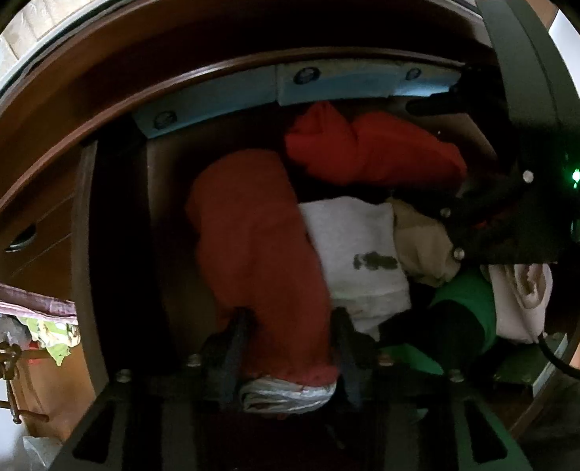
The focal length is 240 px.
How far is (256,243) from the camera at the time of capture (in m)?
0.12

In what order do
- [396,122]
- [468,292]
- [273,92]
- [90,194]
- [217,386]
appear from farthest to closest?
[273,92]
[396,122]
[468,292]
[90,194]
[217,386]

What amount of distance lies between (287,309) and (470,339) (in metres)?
0.11

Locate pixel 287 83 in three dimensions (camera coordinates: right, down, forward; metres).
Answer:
(-0.002, -0.137, 0.186)

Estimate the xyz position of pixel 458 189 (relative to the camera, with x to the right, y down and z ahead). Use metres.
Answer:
(0.144, -0.042, 0.168)

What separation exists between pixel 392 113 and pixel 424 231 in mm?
165

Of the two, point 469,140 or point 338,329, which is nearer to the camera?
point 338,329

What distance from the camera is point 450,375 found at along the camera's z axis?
0.06 meters

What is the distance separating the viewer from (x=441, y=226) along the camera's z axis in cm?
12.2

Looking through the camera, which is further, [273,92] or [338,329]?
[273,92]

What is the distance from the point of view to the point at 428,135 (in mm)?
153

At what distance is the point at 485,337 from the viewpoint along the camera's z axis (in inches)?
3.73

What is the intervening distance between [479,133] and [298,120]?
26.6 centimetres

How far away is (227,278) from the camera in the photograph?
116 millimetres

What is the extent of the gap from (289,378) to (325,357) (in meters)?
0.02

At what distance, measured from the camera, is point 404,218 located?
0.14 meters

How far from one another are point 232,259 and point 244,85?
0.525 ft

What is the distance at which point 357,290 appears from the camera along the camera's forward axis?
0.12 m

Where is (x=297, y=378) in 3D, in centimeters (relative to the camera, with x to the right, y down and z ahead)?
(0.4, 6.5, 9.7)

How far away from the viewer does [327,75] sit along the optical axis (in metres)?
0.19

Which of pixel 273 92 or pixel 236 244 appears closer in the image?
pixel 236 244

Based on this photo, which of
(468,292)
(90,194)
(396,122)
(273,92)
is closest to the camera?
(90,194)

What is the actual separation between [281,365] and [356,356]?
0.04m
